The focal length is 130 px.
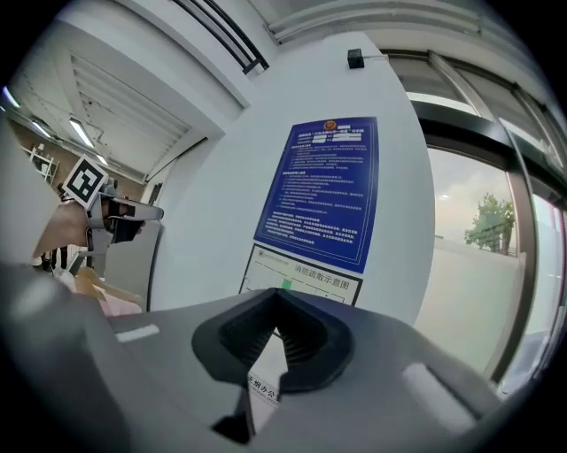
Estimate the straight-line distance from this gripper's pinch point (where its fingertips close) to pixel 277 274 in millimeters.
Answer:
235

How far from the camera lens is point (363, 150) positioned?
295mm

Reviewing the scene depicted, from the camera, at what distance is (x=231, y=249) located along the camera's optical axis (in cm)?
43.4

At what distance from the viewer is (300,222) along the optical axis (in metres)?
0.333

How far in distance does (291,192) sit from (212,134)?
938 millimetres

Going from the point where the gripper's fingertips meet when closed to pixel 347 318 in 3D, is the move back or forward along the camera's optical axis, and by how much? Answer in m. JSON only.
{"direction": "back", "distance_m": 0.048}

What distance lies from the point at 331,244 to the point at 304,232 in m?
0.072

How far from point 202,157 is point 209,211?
2.077 ft

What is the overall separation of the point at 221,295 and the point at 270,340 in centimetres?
22.1

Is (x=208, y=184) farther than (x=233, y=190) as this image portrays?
Yes

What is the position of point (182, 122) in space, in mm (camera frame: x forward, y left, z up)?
(1050, 1074, 1109)

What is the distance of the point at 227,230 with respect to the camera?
47.3 centimetres

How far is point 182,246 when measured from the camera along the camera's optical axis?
64.8 cm

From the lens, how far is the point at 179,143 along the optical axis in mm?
1324

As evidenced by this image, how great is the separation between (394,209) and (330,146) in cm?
24.4

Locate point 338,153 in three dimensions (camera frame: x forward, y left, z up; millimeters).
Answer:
(328, -158, 195)

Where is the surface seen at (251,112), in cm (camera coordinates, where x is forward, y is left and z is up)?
(71.9, 19.9, 73.0)

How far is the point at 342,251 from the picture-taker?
10.58 inches

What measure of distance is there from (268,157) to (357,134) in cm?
30.5

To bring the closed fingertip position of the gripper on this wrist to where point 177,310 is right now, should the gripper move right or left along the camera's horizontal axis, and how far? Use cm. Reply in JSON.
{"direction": "left", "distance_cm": 5.2}

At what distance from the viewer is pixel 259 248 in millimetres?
378

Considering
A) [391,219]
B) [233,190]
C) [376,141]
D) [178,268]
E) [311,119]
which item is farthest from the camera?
[178,268]

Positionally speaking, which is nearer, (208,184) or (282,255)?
(282,255)

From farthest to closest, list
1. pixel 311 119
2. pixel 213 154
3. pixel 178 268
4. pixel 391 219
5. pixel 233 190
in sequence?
pixel 213 154
pixel 178 268
pixel 233 190
pixel 311 119
pixel 391 219

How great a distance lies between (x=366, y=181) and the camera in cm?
27.7

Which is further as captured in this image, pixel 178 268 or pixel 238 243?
pixel 178 268

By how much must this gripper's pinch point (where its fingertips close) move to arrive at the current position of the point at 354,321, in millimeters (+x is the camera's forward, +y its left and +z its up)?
(-51, -45, 2)
